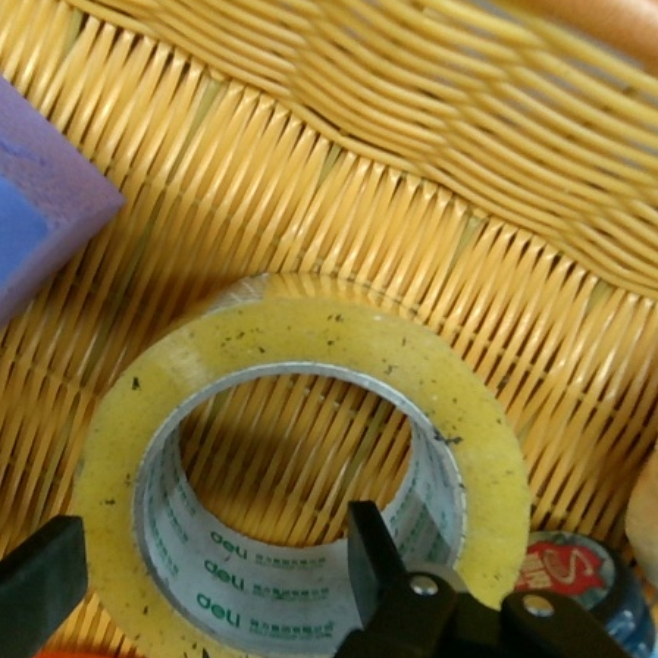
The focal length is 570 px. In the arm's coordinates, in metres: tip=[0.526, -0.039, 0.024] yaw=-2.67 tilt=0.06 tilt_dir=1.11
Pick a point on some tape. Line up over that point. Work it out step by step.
Tape: at (199, 591)
Going straight down, the gripper lands at: (221, 492)
Gap right in the image ≈ -0.004 m
Gap up in the image ≈ -0.012 m
Image right, in the arm's axes = (cos(yaw), sin(yaw)) = (cos(-2.67), sin(-2.67)) = (-0.891, -0.454)
Image up, in the arm's axes = (-sin(yaw), cos(yaw)) = (0.454, -0.891)
Move = gap right × image right + gap up × image up = -0.004 × (-0.891, -0.454) + (-0.012) × (0.454, -0.891) = (-0.002, 0.013) m
Target = tip + move = (0.526, -0.039) + (-0.002, 0.013) = (0.524, -0.026) m
Length of the move = √((-0.002)² + 0.013²) = 0.013 m
Lined up already (within 0.02 m)? 0.013 < 0.02, so yes
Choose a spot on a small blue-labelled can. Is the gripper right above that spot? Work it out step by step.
Small blue-labelled can: at (564, 561)
Going straight down, the gripper lands at: (221, 492)
Gap right in the image ≈ 0.098 m
Gap up in the image ≈ -0.010 m
Image right, in the arm's axes = (cos(yaw), sin(yaw)) = (cos(-2.67), sin(-2.67)) = (-0.891, -0.454)
Image up, in the arm's axes = (-sin(yaw), cos(yaw)) = (0.454, -0.891)
Move = gap right × image right + gap up × image up = 0.098 × (-0.891, -0.454) + (-0.010) × (0.454, -0.891) = (-0.092, -0.036) m
Target = tip + move = (0.526, -0.039) + (-0.092, -0.036) = (0.434, -0.075) m
Length of the move = √((-0.092)² + (-0.036)²) = 0.099 m
Lined up (within 0.02 m)? 0.099 ≥ 0.02, so no
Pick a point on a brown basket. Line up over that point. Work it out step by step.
Brown basket: at (326, 116)
Going straight down, the gripper lands at: (221, 492)
Gap right in the image ≈ 0.031 m
Gap up in the image ≈ 0.113 m
Image right, in the arm's axes = (cos(yaw), sin(yaw)) = (cos(-2.67), sin(-2.67)) = (-0.891, -0.454)
Image up, in the arm's axes = (-sin(yaw), cos(yaw)) = (0.454, -0.891)
Move = gap right × image right + gap up × image up = 0.031 × (-0.891, -0.454) + 0.113 × (0.454, -0.891) = (0.024, -0.115) m
Target = tip + move = (0.526, -0.039) + (0.024, -0.115) = (0.550, -0.154) m
Length of the move = √(0.024² + (-0.115)²) = 0.117 m
Lined up already (within 0.02 m)? 0.117 ≥ 0.02, so no
